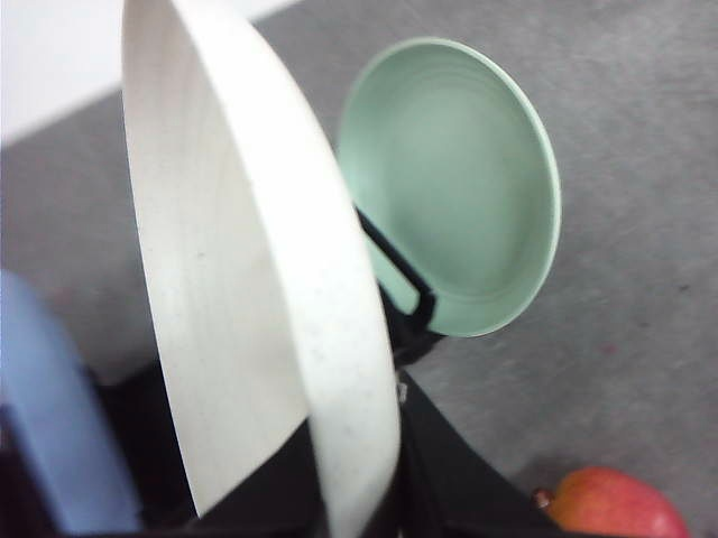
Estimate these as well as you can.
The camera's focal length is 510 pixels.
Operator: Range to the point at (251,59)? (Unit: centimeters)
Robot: 8.7 cm
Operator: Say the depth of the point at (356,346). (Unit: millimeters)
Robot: 78 mm
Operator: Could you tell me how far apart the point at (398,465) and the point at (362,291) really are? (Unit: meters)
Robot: 0.035 m
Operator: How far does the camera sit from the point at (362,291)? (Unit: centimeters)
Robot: 8.0 cm
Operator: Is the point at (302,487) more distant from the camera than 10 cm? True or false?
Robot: False
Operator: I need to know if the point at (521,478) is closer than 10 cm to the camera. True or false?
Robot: False
